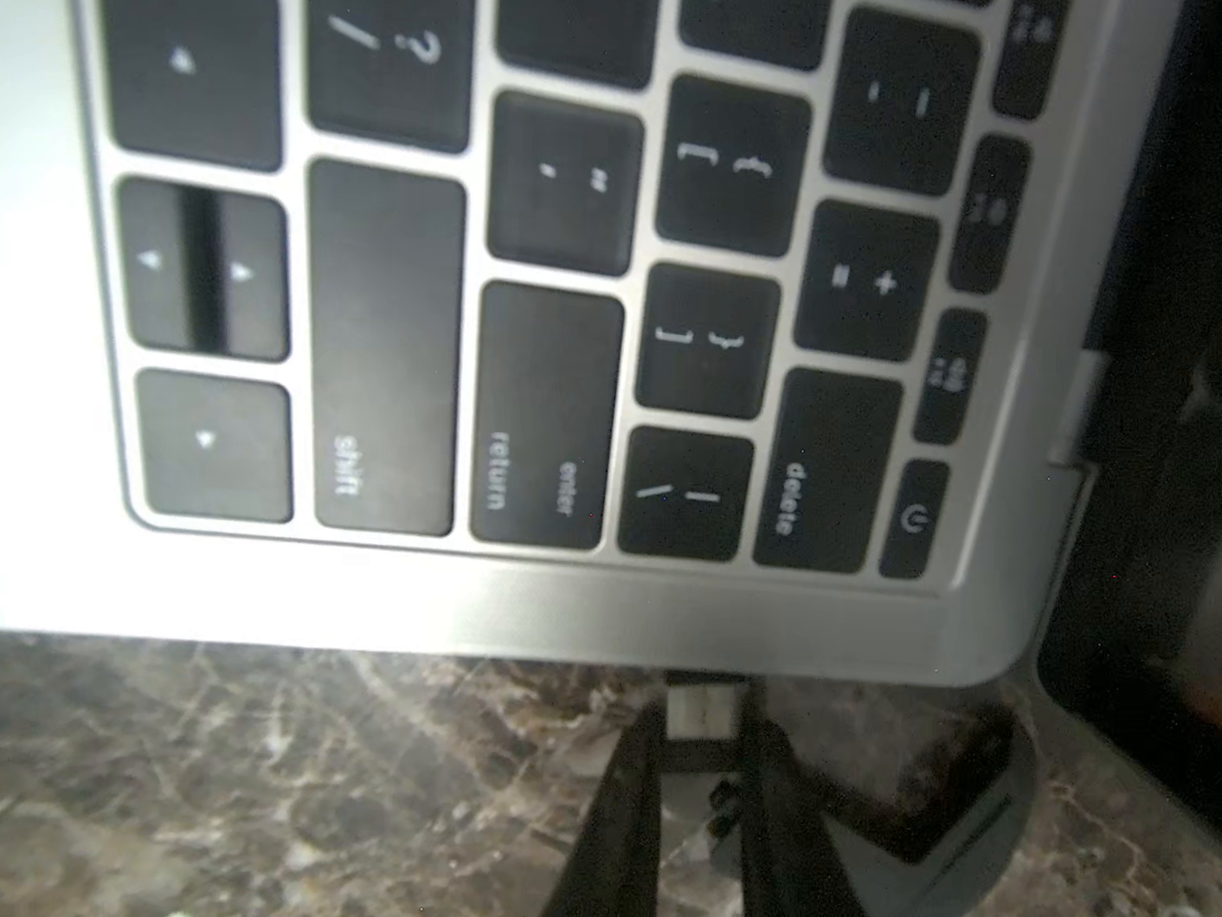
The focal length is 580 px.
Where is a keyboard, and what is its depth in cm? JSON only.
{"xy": [578, 183], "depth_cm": 6.7}
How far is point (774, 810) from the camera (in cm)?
7.2
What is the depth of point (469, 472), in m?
0.07
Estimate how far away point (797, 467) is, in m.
0.08
